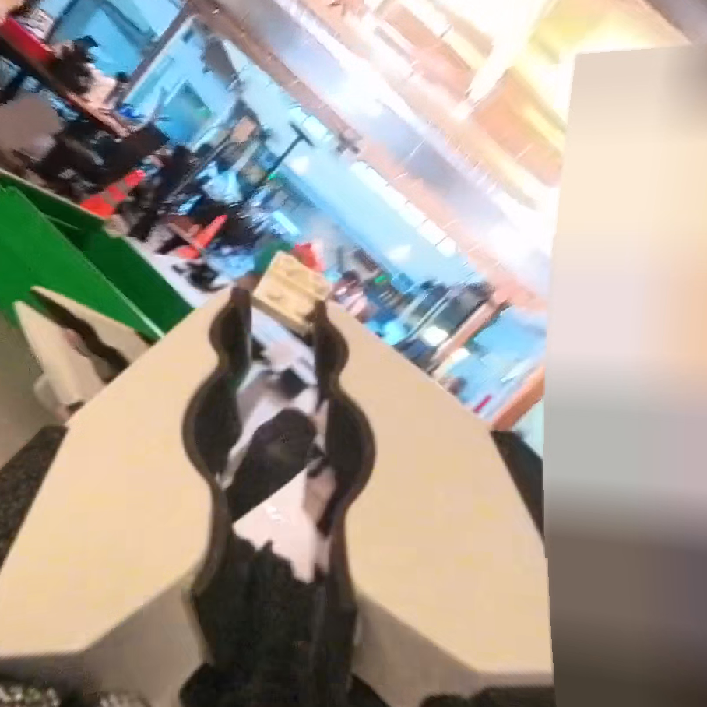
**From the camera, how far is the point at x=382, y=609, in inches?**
Approx. 2.7in

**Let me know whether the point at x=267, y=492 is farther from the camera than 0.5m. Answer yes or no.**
No

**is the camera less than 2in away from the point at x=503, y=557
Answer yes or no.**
No

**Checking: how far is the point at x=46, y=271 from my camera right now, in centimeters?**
Approx. 56.9cm

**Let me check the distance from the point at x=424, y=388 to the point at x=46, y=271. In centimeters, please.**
Approx. 56.2cm

